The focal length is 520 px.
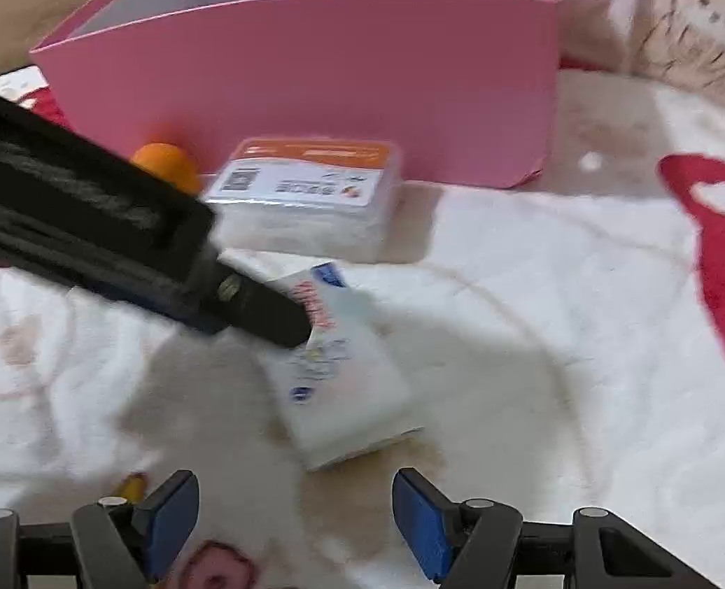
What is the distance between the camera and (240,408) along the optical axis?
0.193 metres

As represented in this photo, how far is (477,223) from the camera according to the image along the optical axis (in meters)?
0.253

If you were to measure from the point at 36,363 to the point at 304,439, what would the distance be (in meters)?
0.146

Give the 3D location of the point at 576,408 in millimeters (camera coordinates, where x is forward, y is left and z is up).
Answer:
(182, -82, -40)

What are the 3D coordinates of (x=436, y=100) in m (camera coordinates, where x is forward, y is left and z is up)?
(0.235, -0.037, 0.092)

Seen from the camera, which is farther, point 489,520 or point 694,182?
point 694,182

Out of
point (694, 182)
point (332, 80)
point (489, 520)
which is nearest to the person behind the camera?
point (489, 520)

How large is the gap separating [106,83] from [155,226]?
219 millimetres

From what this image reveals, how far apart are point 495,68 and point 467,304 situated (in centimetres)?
10.7

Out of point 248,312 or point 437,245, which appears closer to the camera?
point 248,312

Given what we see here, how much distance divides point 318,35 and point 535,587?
0.762 feet

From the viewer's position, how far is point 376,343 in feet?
0.615

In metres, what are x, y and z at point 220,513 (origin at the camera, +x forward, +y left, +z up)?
(0.163, 0.048, -0.075)

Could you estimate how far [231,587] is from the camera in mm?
146

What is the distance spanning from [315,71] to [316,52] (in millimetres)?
11

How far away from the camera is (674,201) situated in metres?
0.252

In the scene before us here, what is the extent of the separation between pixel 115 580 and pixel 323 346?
13.1cm

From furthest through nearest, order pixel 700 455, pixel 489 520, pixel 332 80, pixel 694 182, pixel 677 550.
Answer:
pixel 694 182 → pixel 332 80 → pixel 700 455 → pixel 677 550 → pixel 489 520

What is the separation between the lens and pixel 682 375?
7.30 inches

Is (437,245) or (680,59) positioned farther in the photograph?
(680,59)

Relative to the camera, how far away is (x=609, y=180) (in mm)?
267

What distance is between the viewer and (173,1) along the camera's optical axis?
1.210 ft

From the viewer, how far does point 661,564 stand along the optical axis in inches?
2.62
